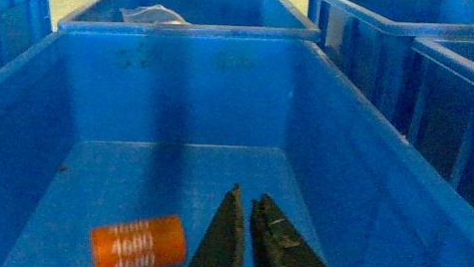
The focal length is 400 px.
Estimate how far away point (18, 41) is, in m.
0.79
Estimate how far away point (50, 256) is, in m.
0.37
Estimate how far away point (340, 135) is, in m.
0.35
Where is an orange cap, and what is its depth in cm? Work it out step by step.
Position in the image: (137, 247)
Opposite edges: (92, 255), (184, 239)
Apparent size = √((184 - 92)² + (255 - 239)²) = 93 px
Real size ≈ 7.9 cm
Depth = focal length · real size / apparent size = 400 · 7.9 / 93 = 34.0 cm
